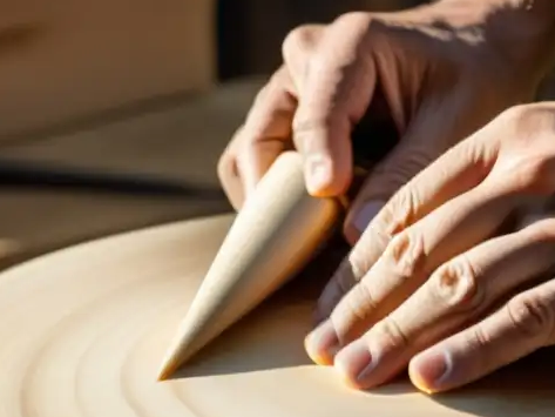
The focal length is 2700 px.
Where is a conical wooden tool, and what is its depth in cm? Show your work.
Location: (255, 256)
Endpoints: (161, 378), (305, 183)
Size in pixels = sqrt((305 - 161)**2 + (378 - 183)**2) = 242 px
Actual size ~ 8.0 cm
Distance from the camera = focal length * actual size / size in pixels = 2700 * 8.0 / 242 = 89.3 cm
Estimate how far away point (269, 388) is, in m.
0.850
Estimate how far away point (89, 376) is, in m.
0.861
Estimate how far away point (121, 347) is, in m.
0.880
